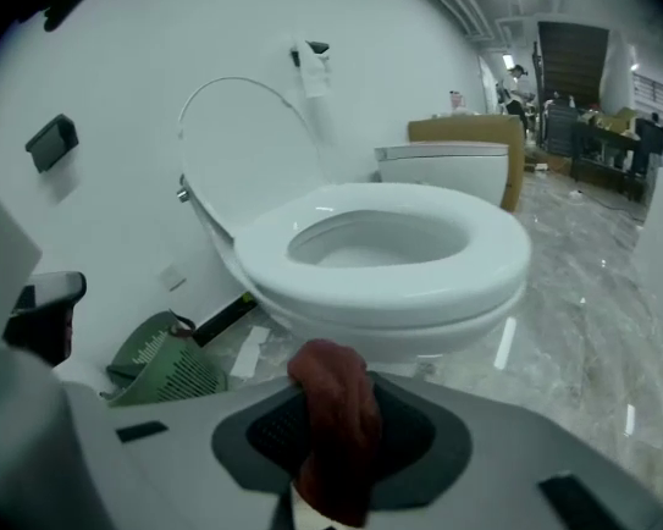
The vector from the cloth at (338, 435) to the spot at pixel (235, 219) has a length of 45.7cm.
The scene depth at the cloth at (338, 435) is 7.2cm.
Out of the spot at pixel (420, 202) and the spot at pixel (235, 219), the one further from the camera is the spot at pixel (235, 219).
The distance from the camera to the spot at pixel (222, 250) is 42.1cm.
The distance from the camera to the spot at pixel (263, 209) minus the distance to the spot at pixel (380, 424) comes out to 37.4cm.
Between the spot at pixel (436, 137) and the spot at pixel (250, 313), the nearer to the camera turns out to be the spot at pixel (250, 313).
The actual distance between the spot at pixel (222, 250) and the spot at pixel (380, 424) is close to 46.8cm.
